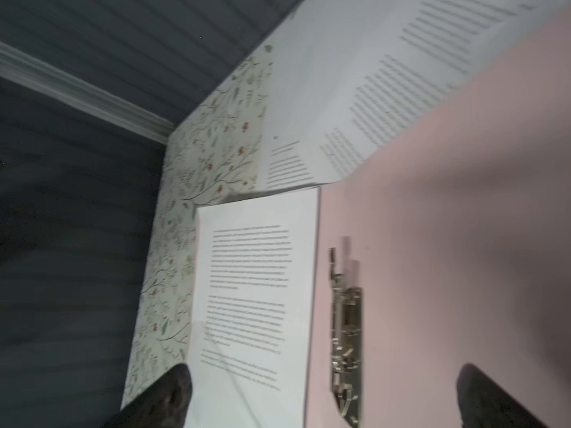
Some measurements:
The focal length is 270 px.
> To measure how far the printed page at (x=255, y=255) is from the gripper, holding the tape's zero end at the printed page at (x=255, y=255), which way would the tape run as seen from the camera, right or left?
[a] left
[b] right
b
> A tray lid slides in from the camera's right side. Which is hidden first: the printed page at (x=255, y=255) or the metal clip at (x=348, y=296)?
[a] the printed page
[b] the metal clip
b
